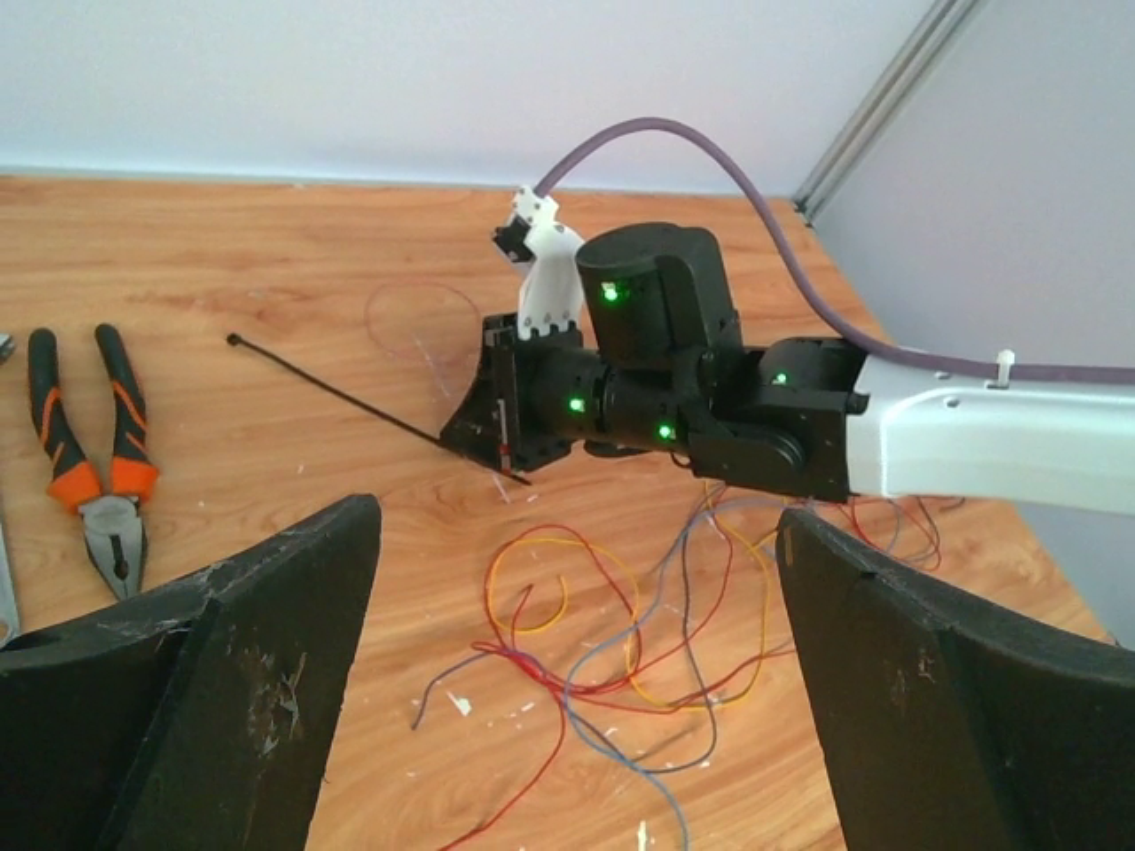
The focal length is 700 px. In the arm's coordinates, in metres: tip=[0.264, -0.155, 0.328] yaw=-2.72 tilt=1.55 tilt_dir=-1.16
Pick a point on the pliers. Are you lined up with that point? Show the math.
Pliers: at (112, 523)
Going straight down, the gripper lands at: (398, 795)
Offset right in the image: about -0.189 m
Offset up in the image: about 0.120 m
Image right, in the arm's axes = (cos(yaw), sin(yaw)) = (cos(-2.72), sin(-2.72)) = (-0.912, -0.409)
Image up, in the arm's axes = (-sin(yaw), cos(yaw)) = (0.409, -0.912)
Move = offset right * image right + offset up * image up = -0.189 * (-0.912, -0.409) + 0.120 * (0.409, -0.912) = (0.221, -0.032) m
Goal = tip + move = (0.264, -0.155) + (0.221, -0.032) = (0.485, -0.187) m
Length of the move = sqrt(0.221^2 + (-0.032)^2) = 0.223 m
Lined up (within 0.02 m)? 0.223 >= 0.02, so no
